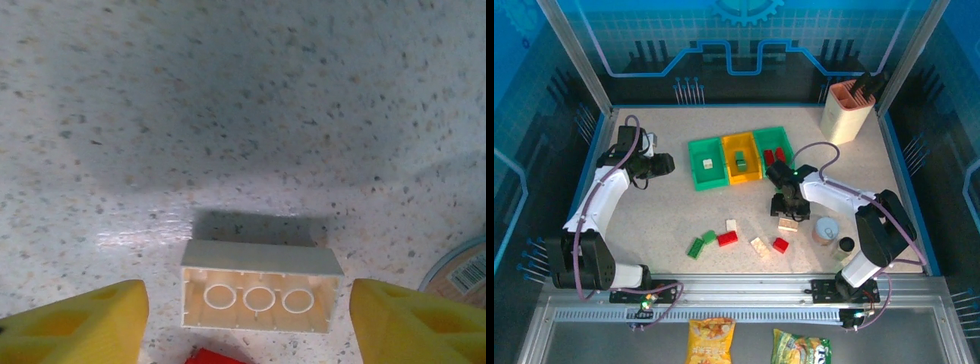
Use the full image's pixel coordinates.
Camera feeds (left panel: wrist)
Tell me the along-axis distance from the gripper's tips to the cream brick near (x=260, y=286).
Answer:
0.8 inches
